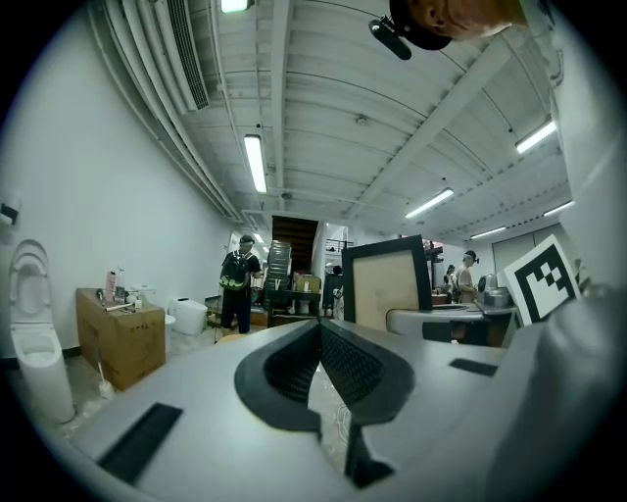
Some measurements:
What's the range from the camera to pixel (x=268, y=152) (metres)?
1.92m
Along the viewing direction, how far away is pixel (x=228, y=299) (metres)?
1.78m
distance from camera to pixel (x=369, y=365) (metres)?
0.06m
